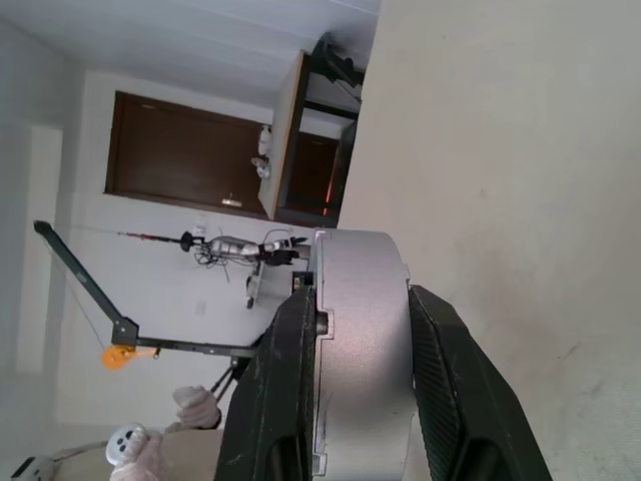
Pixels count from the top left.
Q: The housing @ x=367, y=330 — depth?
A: approximately 9.0 cm
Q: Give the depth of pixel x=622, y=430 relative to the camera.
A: approximately 17.1 cm
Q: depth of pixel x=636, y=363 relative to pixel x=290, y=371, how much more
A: approximately 10.0 cm
